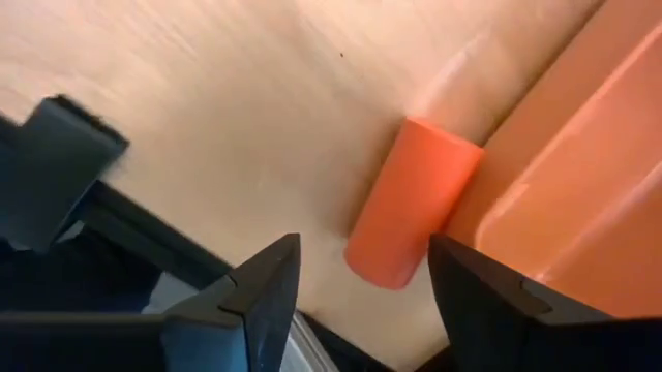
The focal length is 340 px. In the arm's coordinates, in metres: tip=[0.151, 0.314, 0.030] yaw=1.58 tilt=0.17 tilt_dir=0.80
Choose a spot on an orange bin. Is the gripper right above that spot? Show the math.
Orange bin: pixel (579, 196)
Going straight down, the gripper lands at: (355, 212)
Offset right in the picture: about 0.103 m
Offset up in the picture: about -0.005 m, ignoring height (the point only appears above the landing spot because of the viewpoint)
Picture right, in the arm's axes = (cos(yaw), sin(yaw)) = (cos(1.58), sin(1.58)) = (-0.009, 1.000)
Picture up, in the arm's axes = (-sin(yaw), cos(yaw)) = (-1.000, -0.009)
Move = offset right * picture right + offset up * picture up = 0.103 * (-0.009, 1.000) + (-0.005) * (-1.000, -0.009) = (0.004, 0.103) m
Goal = tip + move = (0.151, 0.314) + (0.004, 0.103) = (0.155, 0.417) m
Length of the move = sqrt(0.004^2 + 0.103^2) = 0.103 m
Lined up (within 0.02 m)? 0.103 >= 0.02, so no
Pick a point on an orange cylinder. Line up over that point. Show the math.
Orange cylinder: pixel (412, 203)
Going straight down, the gripper lands at: (355, 212)
Offset right in the picture: about 0.018 m
Offset up in the picture: about 0.009 m
Picture right, in the arm's axes = (cos(yaw), sin(yaw)) = (cos(1.58), sin(1.58)) = (-0.009, 1.000)
Picture up, in the arm's axes = (-sin(yaw), cos(yaw)) = (-1.000, -0.009)
Move = offset right * picture right + offset up * picture up = 0.018 * (-0.009, 1.000) + 0.009 * (-1.000, -0.009) = (-0.009, 0.018) m
Goal = tip + move = (0.151, 0.314) + (-0.009, 0.018) = (0.142, 0.332) m
Length of the move = sqrt((-0.009)^2 + 0.018^2) = 0.02012 m
Lined up before moving (within 0.02 m)? 0.02012 >= 0.02, so no
